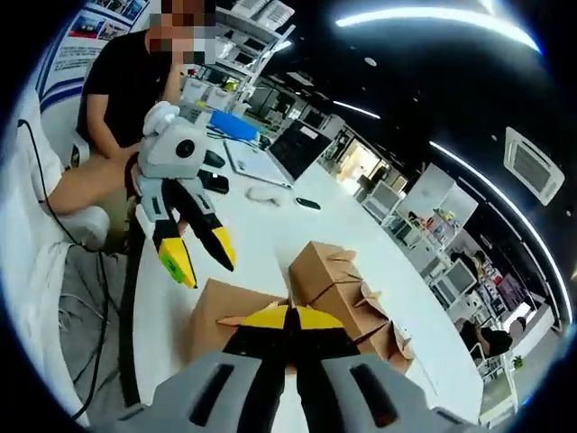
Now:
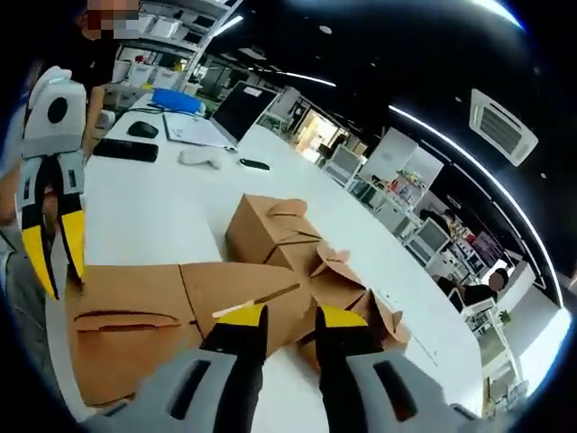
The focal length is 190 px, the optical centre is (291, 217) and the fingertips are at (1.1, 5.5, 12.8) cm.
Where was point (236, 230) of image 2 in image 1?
[299, 267]
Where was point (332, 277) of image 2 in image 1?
[368, 308]
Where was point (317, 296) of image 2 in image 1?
[357, 320]
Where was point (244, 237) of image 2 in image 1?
[306, 273]
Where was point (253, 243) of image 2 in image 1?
[314, 279]
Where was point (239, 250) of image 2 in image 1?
[300, 282]
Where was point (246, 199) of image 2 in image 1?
[312, 245]
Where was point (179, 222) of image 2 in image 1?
[255, 254]
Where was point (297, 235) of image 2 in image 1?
[347, 277]
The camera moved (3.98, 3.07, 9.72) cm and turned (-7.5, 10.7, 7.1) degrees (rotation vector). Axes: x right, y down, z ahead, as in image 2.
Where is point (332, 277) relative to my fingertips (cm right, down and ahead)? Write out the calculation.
Same point in image 1: (368, 308)
Lens distortion: too large to triangulate
Estimated depth ≈ 20.3 cm
Right of the camera ≈ 4.6 cm
Down from the camera ≈ 6.7 cm
Offset = (right, down, depth) − fingertips = (4.6, 6.7, 20.3) − (1.1, 5.5, 12.8) = (3.5, 1.2, 7.5) cm
Would closing now pinch that exact spot? no
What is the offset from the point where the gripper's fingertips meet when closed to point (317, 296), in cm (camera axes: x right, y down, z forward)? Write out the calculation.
Same point in image 1: (357, 320)
Lens distortion: too large to triangulate
Estimated depth ≈ 17.2 cm
Right of the camera ≈ 2.6 cm
Down from the camera ≈ 7.7 cm
Offset = (right, down, depth) − fingertips = (2.6, 7.7, 17.2) − (1.1, 5.5, 12.8) = (1.5, 2.2, 4.4) cm
Would closing now pinch that exact spot? no
